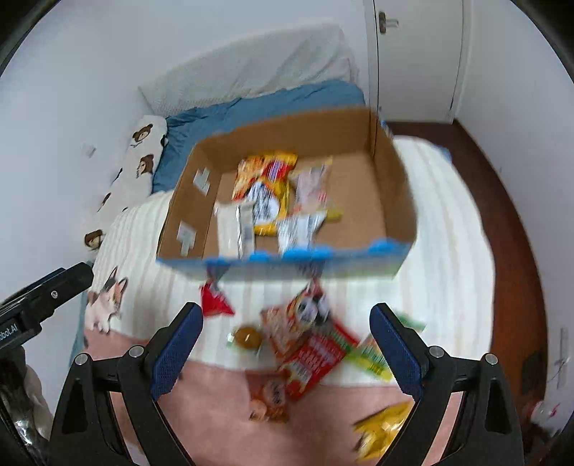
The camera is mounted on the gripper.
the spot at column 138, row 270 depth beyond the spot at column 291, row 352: 12.6cm
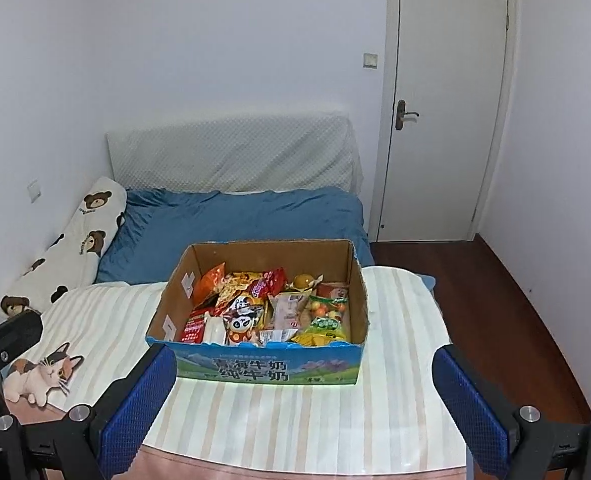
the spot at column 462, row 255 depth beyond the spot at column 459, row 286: 26.3cm
